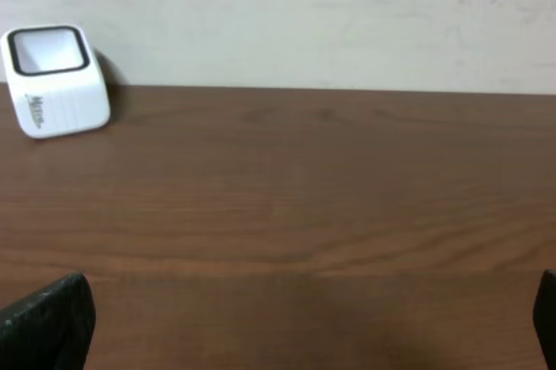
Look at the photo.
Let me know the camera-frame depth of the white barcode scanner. 0.443 meters
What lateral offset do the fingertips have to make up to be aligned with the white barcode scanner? 0.259 meters left
